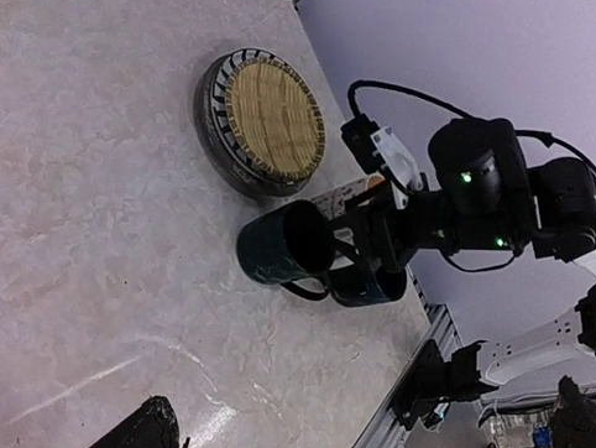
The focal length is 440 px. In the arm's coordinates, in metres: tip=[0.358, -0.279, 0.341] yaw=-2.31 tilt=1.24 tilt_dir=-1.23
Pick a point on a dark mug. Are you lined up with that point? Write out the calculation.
Dark mug: at (286, 246)
Spot straight below the gripper: (35, 396)
Offset right in the picture ≈ 0.203 m
Offset up in the picture ≈ 0.191 m
Picture right, in the arm's axes = (cos(yaw), sin(yaw)) = (cos(-2.31), sin(-2.31)) = (-0.674, -0.739)
Picture up, in the arm's axes = (-sin(yaw), cos(yaw)) = (0.739, -0.674)
Move = offset right × picture right + offset up × picture up = 0.203 × (-0.674, -0.739) + 0.191 × (0.739, -0.674) = (0.004, -0.279) m
Target = tip + move = (0.358, -0.279) + (0.004, -0.279) = (0.362, -0.558) m
Distance to move = √(0.004² + (-0.279)²) = 0.279 m
Lined up (within 0.02 m)? 0.279 ≥ 0.02, so no
